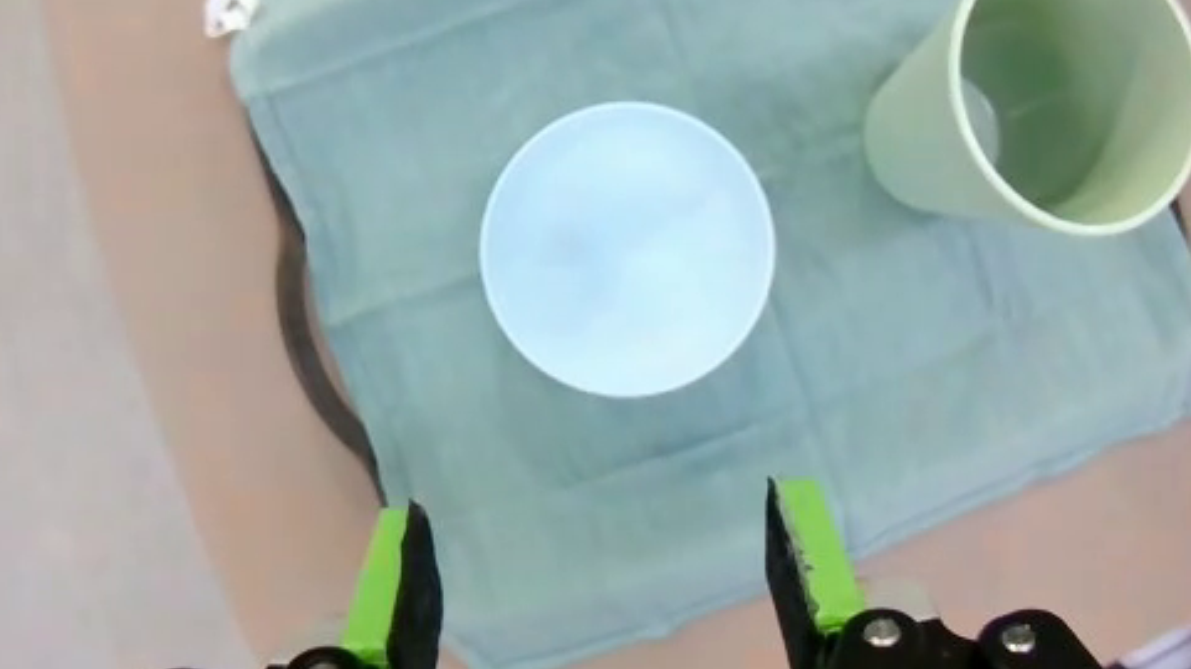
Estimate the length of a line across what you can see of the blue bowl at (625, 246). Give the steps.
Physical size ~ 11.7 cm
Edges: (627, 102), (627, 397)
Size in the image = 397 - 102 = 295 px
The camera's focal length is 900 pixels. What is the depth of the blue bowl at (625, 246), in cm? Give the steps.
Distance = focal length * physical size / size in the image = 900 * 11.7 / 295 = 35.7 cm
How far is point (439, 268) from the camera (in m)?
0.39
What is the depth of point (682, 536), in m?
0.38
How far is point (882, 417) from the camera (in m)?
0.39
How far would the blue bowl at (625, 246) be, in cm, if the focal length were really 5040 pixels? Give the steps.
Distance = focal length * physical size / size in the image = 5040 * 11.7 / 295 = 199.9 cm
